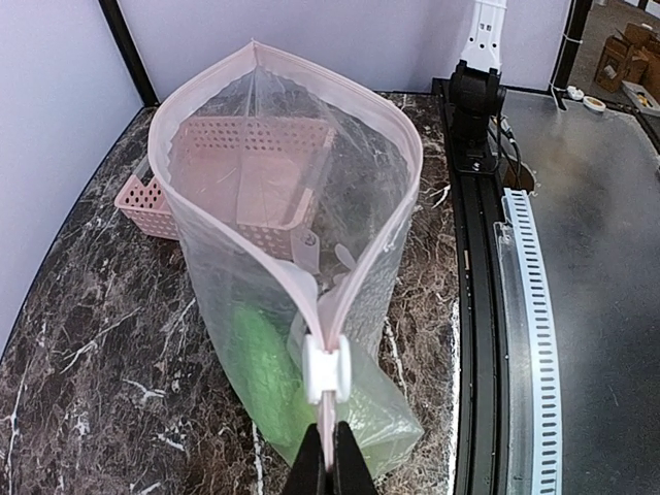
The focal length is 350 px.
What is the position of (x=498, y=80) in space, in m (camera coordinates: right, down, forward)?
(0.256, -0.242, 0.427)

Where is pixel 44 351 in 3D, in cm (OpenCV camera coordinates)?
(-43.3, 16.0, 42.0)

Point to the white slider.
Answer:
(326, 369)

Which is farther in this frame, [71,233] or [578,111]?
[578,111]

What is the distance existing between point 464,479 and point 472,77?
0.51m

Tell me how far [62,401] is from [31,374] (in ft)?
0.30

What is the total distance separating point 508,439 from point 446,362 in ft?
0.38

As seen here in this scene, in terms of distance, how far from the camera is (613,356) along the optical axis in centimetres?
32.9

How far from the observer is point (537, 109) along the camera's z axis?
607 millimetres

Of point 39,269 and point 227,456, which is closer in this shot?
point 227,456

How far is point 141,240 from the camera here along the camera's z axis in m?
0.52

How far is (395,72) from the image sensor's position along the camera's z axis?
0.70 meters

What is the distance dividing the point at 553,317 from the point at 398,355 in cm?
20.8

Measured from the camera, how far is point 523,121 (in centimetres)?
58.8

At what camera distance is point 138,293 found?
1.521 ft

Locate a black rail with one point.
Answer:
(477, 308)

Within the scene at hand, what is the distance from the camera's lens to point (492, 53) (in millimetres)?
404

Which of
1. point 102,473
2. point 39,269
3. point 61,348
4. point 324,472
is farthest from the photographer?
point 39,269

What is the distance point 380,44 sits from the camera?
646 millimetres

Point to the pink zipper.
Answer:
[268, 259]
